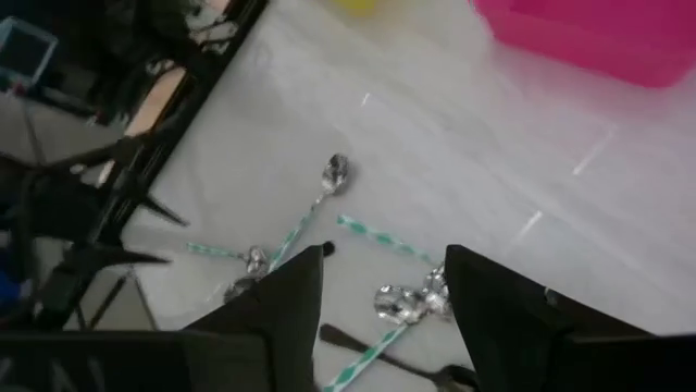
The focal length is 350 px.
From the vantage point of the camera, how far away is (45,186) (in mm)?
325

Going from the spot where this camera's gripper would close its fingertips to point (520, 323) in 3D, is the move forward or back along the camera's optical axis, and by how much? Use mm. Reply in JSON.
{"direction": "back", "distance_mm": 41}

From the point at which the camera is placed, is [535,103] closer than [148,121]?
Yes

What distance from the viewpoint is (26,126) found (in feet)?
10.659

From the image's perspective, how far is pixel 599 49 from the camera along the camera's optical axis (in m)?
0.278

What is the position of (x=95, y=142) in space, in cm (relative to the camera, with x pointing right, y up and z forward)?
(-188.1, 41.5, 257.6)

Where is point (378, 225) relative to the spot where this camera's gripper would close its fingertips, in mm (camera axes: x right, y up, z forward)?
(23, -12, 283)

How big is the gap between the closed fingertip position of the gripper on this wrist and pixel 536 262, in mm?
253

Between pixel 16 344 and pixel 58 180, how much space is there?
14.98 inches

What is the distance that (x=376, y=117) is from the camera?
42.5cm

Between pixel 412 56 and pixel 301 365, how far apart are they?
406 millimetres

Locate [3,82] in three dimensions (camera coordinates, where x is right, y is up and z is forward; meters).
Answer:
(-1.983, 0.665, 2.002)

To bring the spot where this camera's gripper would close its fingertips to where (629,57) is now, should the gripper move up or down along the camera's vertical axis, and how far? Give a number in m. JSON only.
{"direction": "up", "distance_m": 0.127}

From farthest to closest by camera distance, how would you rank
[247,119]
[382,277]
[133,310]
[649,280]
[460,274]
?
[133,310] → [247,119] → [382,277] → [649,280] → [460,274]

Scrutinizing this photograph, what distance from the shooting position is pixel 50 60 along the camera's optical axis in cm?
208.0

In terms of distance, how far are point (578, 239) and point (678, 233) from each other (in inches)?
2.53

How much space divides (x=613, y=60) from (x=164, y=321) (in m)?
0.642

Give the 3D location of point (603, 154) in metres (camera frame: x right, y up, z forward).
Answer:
(0.218, 0.038, 0.299)

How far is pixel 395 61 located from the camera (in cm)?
42.9

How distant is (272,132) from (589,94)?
0.384 meters

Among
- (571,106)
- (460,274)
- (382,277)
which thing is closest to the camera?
(460,274)

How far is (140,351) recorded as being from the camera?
35 mm

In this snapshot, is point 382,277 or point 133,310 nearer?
point 382,277

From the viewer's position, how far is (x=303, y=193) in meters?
0.457

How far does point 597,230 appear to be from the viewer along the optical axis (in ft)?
0.950

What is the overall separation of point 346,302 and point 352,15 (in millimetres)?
376

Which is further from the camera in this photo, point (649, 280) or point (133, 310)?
point (133, 310)
